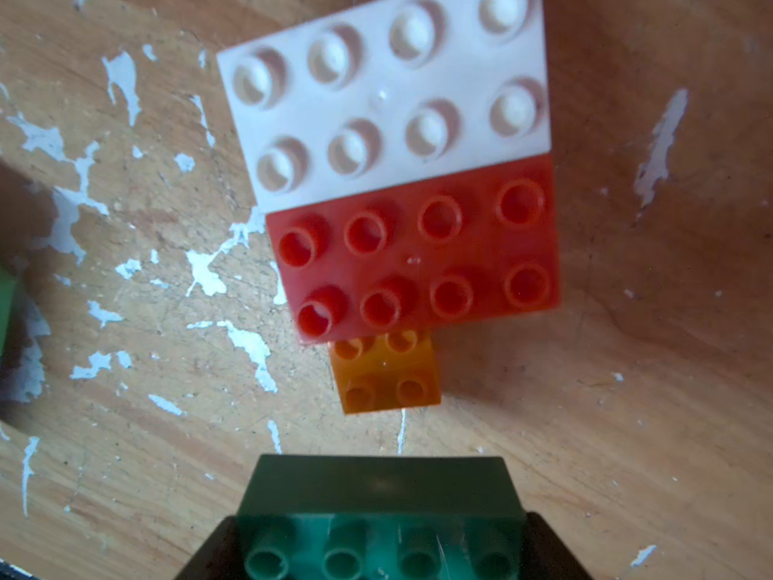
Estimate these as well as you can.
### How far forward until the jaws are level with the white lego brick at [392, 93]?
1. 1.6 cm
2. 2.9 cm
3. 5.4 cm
2

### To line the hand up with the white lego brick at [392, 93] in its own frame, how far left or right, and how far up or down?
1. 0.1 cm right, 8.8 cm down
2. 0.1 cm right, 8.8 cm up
2

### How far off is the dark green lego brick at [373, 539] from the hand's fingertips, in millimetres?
12 mm

